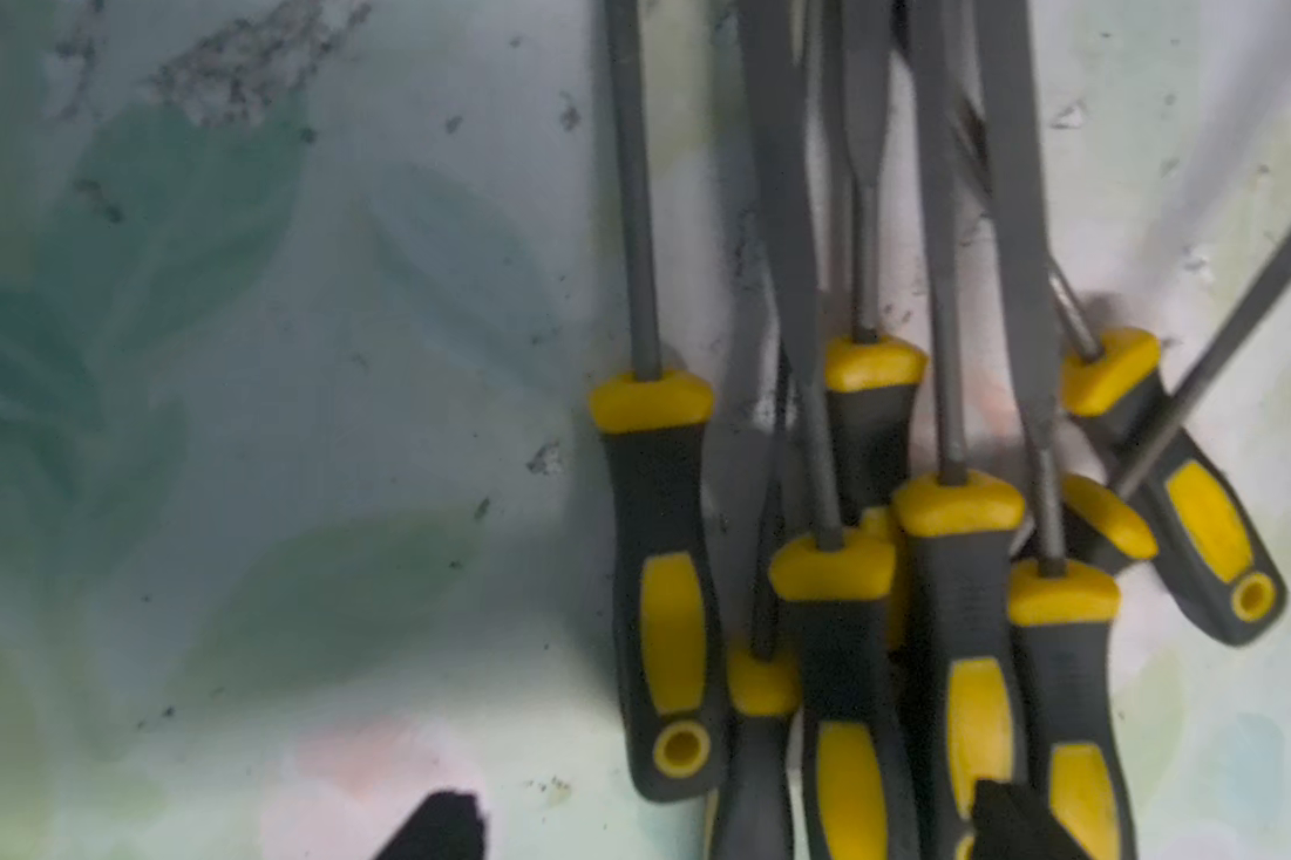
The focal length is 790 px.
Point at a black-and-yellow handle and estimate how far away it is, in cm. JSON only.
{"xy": [650, 416], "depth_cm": 10.6}
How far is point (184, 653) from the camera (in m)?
0.107
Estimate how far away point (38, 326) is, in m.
0.094
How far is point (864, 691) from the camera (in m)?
0.109
